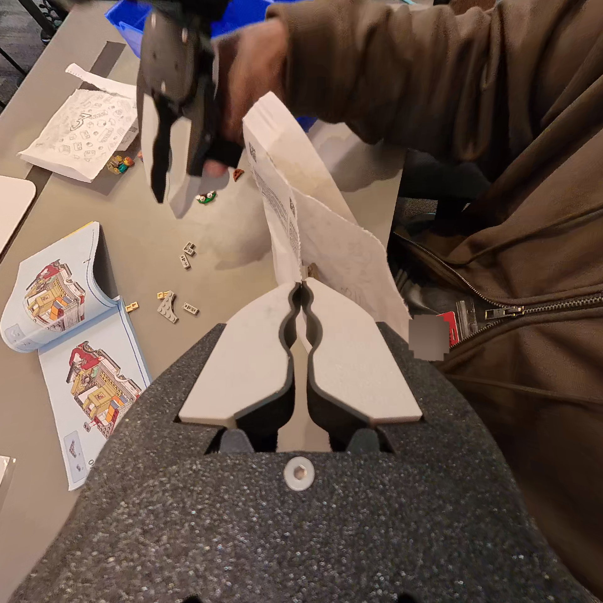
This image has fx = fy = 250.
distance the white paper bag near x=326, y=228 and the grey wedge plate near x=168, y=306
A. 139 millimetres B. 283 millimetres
B

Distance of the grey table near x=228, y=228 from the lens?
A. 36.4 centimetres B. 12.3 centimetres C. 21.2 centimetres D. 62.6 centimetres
A

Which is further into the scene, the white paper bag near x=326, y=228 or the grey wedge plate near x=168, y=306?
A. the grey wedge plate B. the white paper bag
A

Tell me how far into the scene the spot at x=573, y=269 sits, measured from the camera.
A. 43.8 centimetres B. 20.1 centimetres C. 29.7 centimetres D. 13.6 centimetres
B

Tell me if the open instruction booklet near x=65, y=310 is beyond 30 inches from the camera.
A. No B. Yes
A

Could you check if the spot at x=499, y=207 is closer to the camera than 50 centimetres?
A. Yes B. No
A

